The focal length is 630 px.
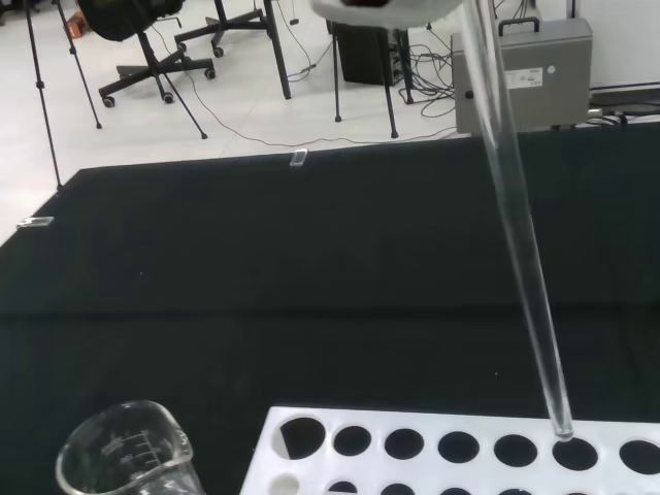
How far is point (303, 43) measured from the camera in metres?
3.76

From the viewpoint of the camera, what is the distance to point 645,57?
2266 millimetres

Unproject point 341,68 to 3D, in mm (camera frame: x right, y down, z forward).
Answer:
(45, -919, 3219)

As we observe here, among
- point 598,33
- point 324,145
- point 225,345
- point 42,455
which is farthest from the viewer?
point 324,145

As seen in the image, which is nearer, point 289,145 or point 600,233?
point 600,233

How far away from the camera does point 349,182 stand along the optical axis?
2.547ft

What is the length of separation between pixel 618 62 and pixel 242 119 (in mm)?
1666

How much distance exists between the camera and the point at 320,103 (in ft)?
10.05

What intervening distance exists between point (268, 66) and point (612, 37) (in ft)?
6.54

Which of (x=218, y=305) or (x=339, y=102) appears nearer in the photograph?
(x=218, y=305)

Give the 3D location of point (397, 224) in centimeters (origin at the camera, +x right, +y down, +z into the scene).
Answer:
(7.0, -2.6, 67.9)

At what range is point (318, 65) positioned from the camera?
3.50 meters

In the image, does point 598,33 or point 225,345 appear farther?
point 598,33

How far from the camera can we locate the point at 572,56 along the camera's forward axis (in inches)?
81.14

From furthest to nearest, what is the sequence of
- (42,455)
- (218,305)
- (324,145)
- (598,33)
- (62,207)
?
(324,145) > (598,33) > (62,207) > (218,305) > (42,455)

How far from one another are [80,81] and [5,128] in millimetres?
663

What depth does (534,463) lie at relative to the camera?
1.035 feet

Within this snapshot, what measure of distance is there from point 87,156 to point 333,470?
3005 millimetres

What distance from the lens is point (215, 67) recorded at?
12.536 ft

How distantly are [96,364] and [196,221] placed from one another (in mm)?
238

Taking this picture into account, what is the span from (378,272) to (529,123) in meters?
1.78

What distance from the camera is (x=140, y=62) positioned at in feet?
13.35

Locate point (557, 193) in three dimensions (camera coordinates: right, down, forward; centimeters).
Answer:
(23.9, -5.9, 67.4)
